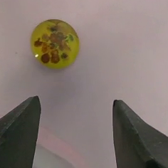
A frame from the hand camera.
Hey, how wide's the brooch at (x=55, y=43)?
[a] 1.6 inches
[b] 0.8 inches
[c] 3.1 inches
a
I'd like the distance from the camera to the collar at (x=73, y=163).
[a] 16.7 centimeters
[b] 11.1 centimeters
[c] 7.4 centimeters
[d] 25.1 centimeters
d
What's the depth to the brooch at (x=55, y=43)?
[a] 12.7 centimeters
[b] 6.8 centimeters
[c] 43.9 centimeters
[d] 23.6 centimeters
d
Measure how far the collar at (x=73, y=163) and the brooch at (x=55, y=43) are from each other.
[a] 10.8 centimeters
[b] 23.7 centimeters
a
